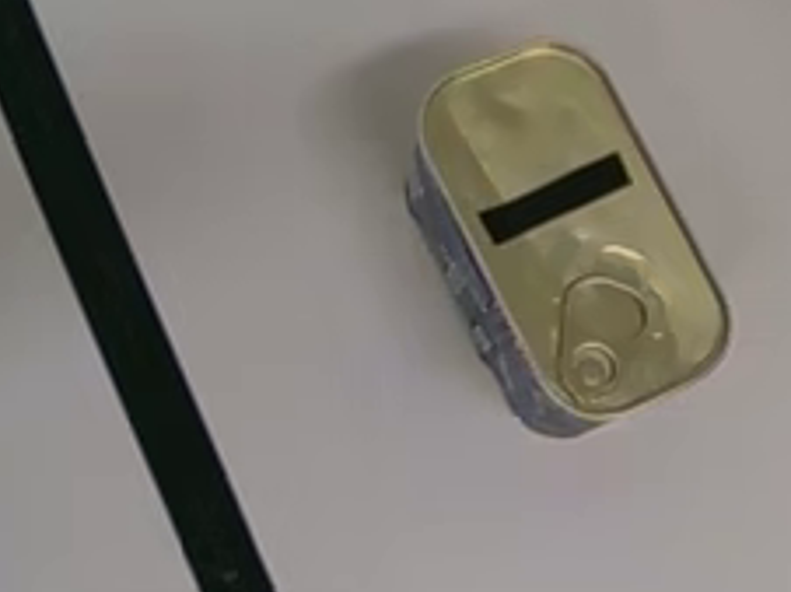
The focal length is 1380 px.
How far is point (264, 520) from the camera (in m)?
0.371
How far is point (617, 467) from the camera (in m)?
0.397
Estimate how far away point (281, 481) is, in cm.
37.5
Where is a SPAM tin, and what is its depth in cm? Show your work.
Position in the image: (572, 225)
Opposite edges: (473, 65), (642, 403)
Span in the image = sqrt((642 - 473)^2 + (403 - 65)^2) = 378 px
Actual span ≈ 10.0 cm
Distance = focal length * actual span / span in the image = 1380 * 10.0 / 378 = 36.5 cm
